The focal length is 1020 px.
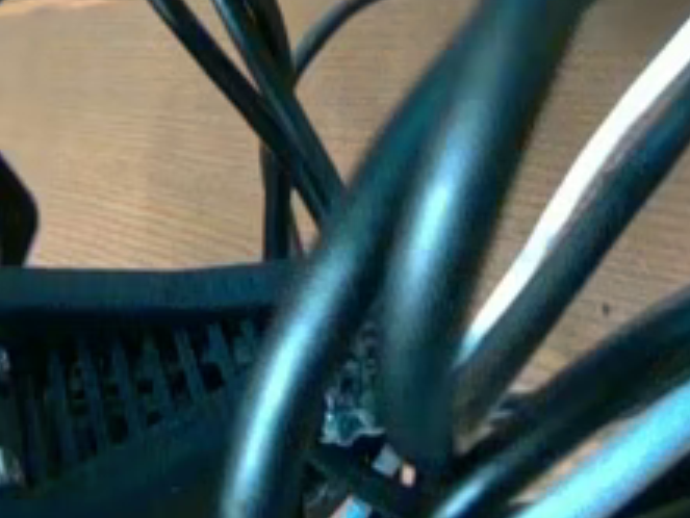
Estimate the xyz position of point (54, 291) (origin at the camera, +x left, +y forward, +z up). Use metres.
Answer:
(0.043, 0.146, -0.005)

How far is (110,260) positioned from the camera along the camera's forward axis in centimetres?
57.9

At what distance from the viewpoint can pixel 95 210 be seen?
59.4 cm

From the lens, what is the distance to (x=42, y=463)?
0.13 m

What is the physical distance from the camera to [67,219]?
2.038 feet

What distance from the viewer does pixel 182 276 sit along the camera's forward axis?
0.488 feet

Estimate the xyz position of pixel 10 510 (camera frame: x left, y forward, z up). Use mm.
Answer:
(40, 117, -30)

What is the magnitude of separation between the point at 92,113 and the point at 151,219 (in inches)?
3.84

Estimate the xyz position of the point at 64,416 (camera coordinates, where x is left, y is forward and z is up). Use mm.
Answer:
(39, 137, -22)

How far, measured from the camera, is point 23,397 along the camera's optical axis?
0.14 meters

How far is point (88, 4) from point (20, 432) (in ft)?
1.73

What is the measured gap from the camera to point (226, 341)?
145 millimetres

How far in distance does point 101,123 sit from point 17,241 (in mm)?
400

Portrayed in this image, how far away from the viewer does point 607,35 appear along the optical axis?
0.35 m

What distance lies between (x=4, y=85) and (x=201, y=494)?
64.0 centimetres

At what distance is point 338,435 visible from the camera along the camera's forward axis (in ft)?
0.45
